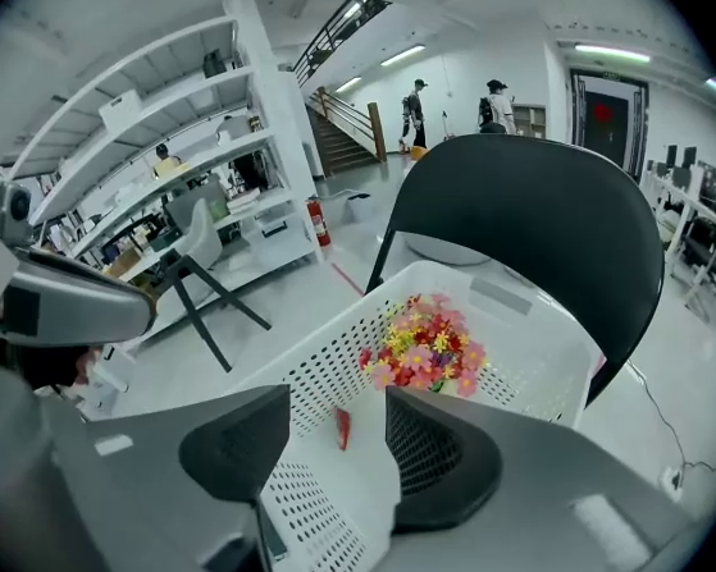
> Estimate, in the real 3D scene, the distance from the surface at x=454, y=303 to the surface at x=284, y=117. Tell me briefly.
Around 171.4 centimetres, point to point.
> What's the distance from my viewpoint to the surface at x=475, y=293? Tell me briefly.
Estimated at 24.0 centimetres.
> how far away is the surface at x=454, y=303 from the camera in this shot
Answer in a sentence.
That's 26.9 centimetres.
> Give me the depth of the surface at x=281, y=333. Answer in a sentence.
I'd say 105.2 centimetres.
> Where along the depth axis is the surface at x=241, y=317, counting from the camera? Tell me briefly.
Around 121.0 centimetres.
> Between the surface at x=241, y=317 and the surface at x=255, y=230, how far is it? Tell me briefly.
Just about 61.7 centimetres.
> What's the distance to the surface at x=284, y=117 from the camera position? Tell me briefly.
113.6 centimetres, roughly.
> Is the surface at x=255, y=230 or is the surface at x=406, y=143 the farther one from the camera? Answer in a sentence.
The surface at x=406, y=143, it's more distant.
